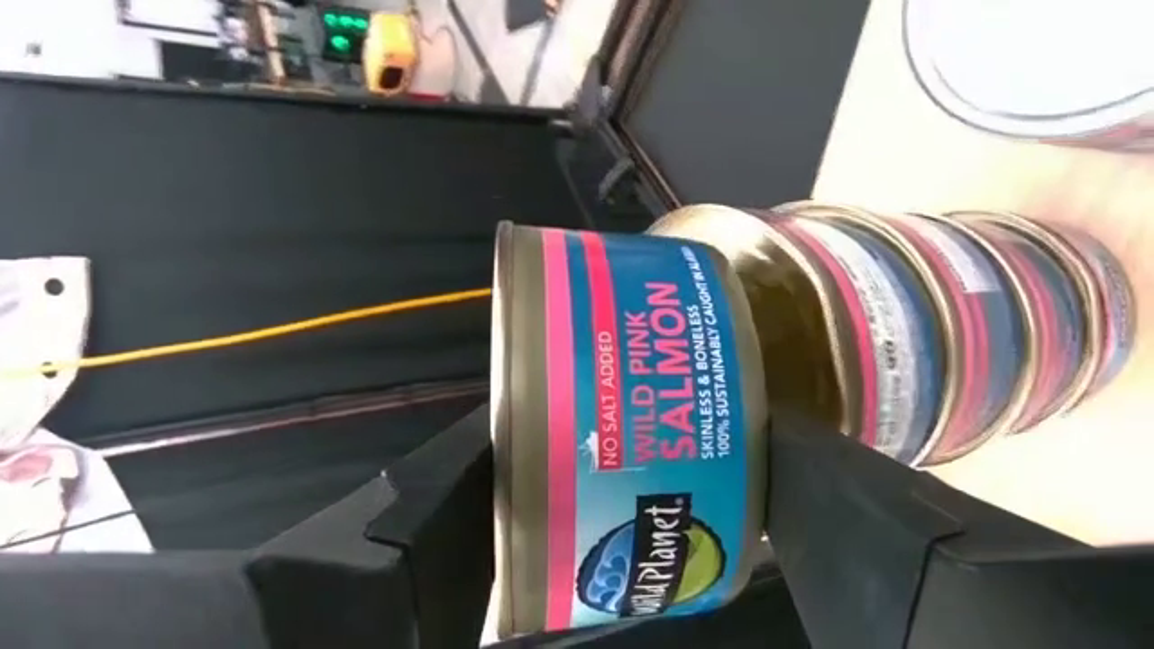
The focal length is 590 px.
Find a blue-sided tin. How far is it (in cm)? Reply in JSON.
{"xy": [1055, 294], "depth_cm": 17.3}
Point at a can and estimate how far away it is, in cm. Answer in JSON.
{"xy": [631, 413], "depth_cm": 8.6}
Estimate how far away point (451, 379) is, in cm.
189.0
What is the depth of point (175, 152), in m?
1.507
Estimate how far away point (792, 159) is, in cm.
50.1
